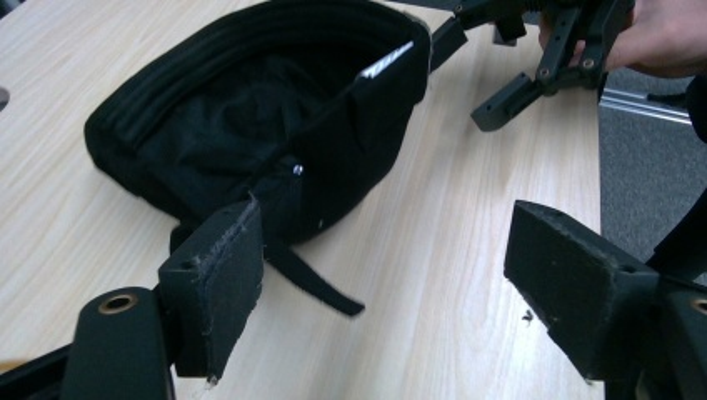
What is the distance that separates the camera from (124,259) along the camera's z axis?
0.240 metres

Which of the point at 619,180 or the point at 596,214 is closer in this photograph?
the point at 596,214

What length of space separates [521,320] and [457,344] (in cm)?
4.2

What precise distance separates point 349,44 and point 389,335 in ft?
0.657

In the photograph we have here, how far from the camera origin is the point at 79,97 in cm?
32.1

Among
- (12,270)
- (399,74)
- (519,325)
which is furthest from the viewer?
(12,270)

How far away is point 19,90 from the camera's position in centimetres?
32.7

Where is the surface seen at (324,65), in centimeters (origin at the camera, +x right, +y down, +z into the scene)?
(-2.3, -10.4, 27.9)

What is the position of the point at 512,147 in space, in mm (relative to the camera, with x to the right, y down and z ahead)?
(124, -41, 282)

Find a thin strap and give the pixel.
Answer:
(312, 284)

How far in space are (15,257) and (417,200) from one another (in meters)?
0.276

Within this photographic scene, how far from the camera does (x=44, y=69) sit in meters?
0.342

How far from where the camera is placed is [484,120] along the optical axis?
23.0 cm

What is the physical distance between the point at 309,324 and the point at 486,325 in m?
0.106

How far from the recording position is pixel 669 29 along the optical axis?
222 mm

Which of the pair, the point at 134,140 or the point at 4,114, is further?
the point at 4,114

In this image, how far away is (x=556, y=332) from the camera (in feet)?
0.268

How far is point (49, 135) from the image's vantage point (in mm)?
298
